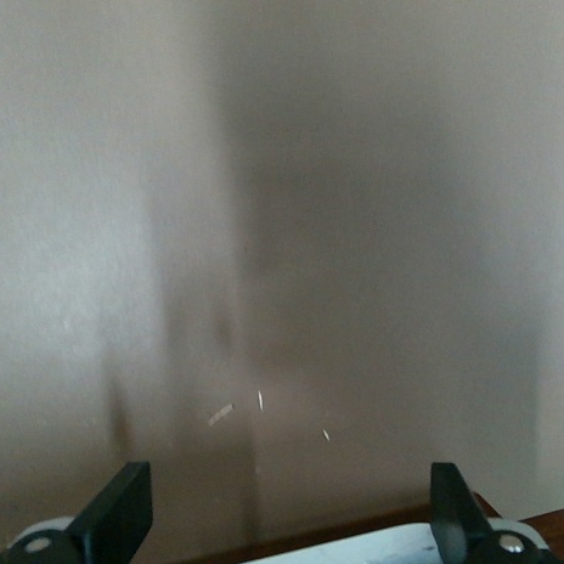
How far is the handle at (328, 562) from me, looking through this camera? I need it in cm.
16.2 cm.
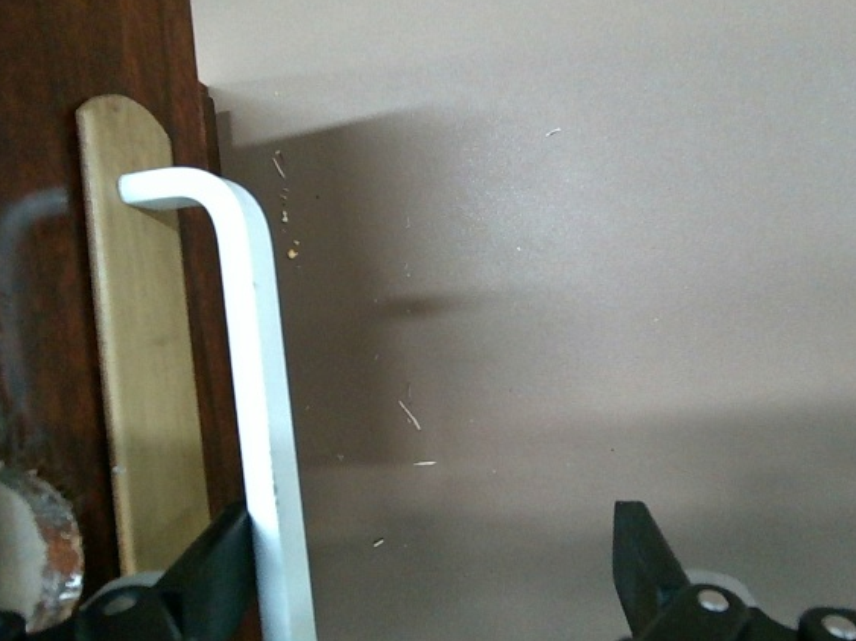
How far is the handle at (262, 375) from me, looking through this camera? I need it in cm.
14.2 cm.
